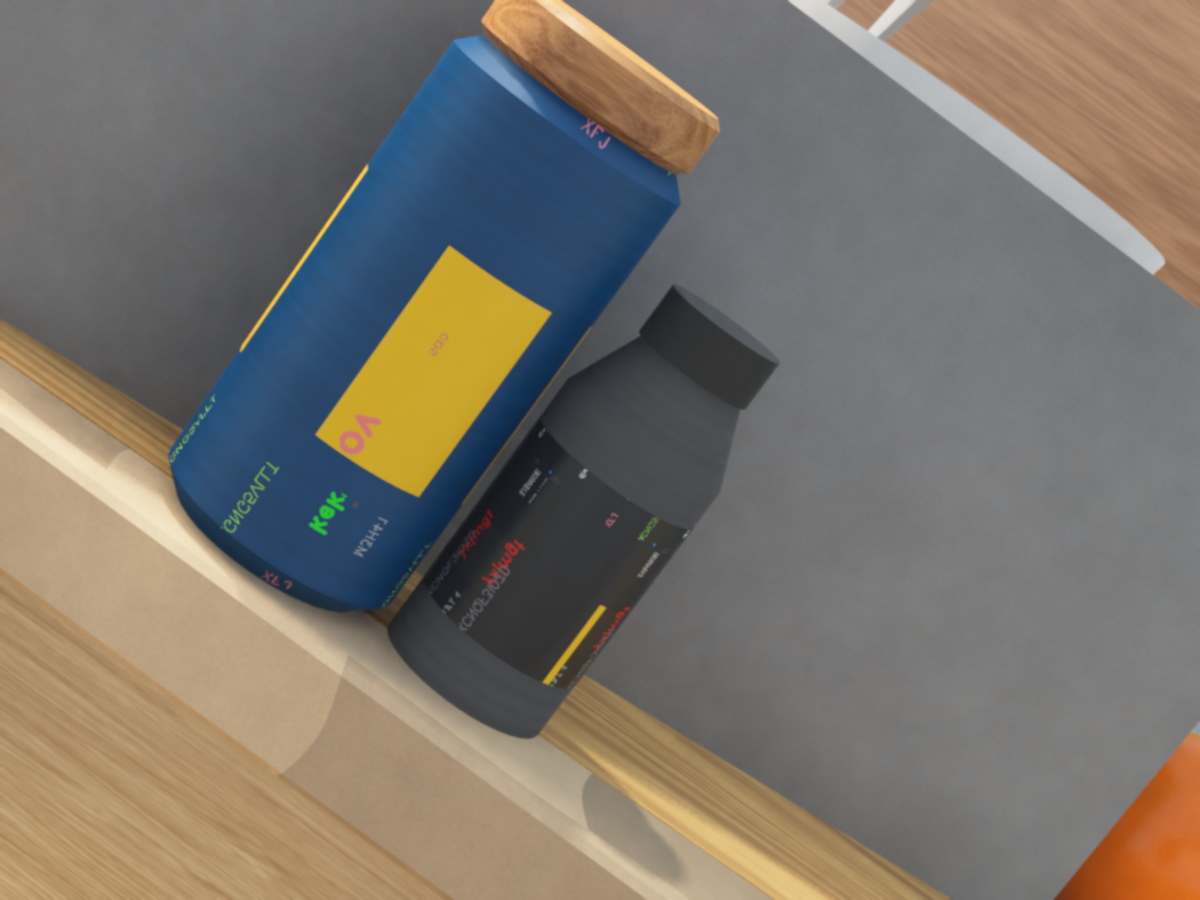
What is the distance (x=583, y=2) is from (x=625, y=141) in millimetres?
73

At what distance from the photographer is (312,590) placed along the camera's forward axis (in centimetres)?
49.3

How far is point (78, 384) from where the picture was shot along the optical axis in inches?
20.95

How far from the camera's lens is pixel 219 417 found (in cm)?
49.5

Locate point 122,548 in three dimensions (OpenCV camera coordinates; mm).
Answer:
(-102, 21, 483)

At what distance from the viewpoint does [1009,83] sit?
10.214 feet

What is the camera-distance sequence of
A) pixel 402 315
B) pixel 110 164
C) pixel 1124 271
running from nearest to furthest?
pixel 402 315 < pixel 110 164 < pixel 1124 271

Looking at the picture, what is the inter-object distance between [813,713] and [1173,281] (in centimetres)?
261.4

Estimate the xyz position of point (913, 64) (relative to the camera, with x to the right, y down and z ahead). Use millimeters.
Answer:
(85, -105, 611)

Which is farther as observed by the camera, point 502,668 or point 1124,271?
point 1124,271

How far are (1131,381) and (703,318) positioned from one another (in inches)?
5.91

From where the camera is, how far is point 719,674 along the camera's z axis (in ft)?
1.960

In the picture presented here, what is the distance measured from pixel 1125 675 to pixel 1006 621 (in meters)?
0.039

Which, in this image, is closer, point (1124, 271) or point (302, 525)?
point (302, 525)

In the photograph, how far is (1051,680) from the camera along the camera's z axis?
2.012 feet

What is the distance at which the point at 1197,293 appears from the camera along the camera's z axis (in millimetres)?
3093

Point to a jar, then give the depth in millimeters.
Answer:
(437, 305), 476 millimeters

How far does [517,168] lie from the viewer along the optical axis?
1.542 ft
